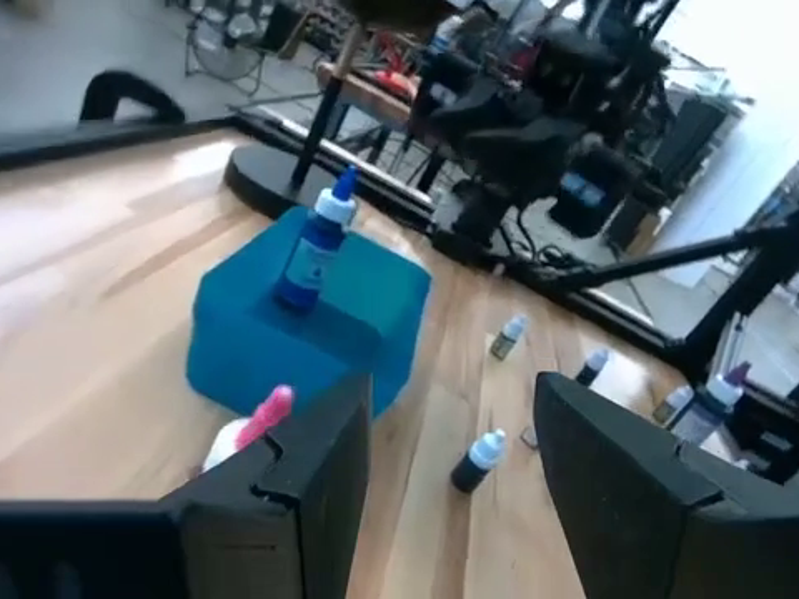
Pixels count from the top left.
Tool frame: the white cap at (486, 450)'s up/down offset from the tool axis, in m? 0.145 m down.
What lateral correction lines the TCP up with the white cap at (486, 450), in m? 0.034 m to the right.
What's the along-axis gap between the gripper tips and the white cap at (486, 450), in m? 0.189 m.
